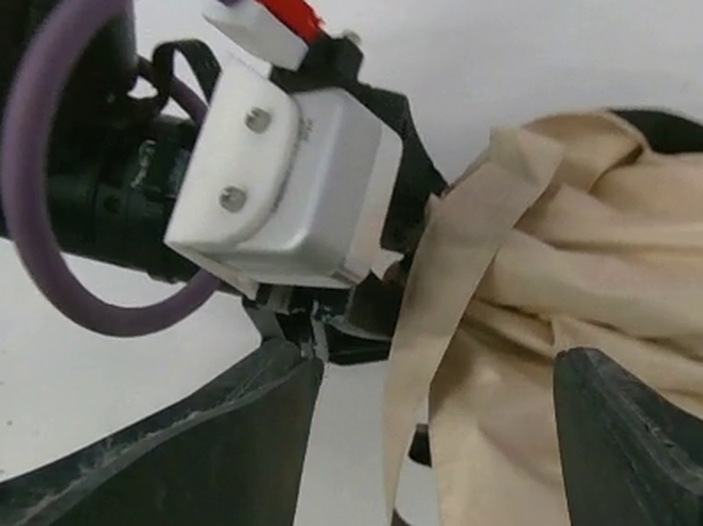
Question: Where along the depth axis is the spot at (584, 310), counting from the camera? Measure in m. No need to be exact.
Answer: 0.22

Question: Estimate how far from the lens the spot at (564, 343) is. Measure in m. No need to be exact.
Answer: 0.22

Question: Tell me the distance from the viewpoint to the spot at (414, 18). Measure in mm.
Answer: 396

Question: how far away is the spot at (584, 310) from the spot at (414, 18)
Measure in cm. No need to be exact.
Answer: 23

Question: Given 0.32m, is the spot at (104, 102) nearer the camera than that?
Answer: yes

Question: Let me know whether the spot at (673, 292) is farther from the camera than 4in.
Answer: yes

